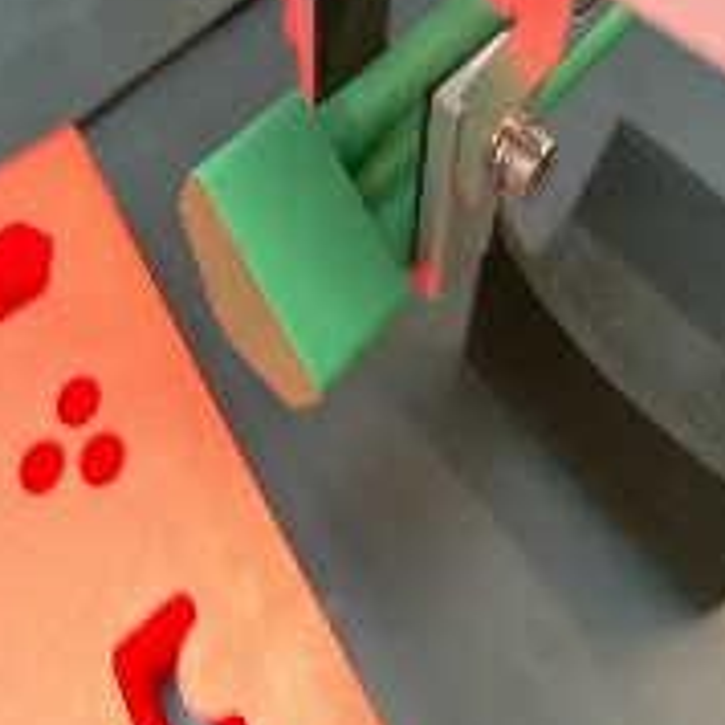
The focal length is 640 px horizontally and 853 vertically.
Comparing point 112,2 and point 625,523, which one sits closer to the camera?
point 625,523

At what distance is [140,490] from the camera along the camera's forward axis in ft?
0.677

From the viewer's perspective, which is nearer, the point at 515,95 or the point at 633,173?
the point at 515,95

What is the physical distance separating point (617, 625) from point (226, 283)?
0.182m

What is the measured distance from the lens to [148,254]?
0.304 metres

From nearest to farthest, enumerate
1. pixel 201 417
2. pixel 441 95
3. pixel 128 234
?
pixel 441 95, pixel 201 417, pixel 128 234

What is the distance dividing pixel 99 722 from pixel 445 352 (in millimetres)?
171

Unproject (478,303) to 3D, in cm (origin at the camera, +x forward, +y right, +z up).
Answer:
(25.0, 4.5, 1.7)

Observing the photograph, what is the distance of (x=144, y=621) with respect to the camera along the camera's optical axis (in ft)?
0.629

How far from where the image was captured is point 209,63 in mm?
353

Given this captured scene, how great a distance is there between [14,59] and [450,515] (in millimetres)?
268

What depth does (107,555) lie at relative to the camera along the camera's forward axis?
19.8 cm

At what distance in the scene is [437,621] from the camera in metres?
0.239

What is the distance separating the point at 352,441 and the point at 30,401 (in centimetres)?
12.2

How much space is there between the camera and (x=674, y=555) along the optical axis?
234 mm

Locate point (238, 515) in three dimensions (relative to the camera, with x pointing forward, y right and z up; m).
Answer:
(0.203, -0.039, -0.036)

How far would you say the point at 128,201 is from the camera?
31.7cm

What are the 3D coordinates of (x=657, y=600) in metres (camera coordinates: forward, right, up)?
(0.241, 0.110, -0.067)

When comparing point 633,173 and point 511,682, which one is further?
point 633,173

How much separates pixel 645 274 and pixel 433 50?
177 millimetres

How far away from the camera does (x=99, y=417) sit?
8.52 inches

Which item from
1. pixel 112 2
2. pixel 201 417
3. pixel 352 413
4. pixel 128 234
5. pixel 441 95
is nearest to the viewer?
pixel 441 95

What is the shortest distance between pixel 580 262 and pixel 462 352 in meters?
0.064
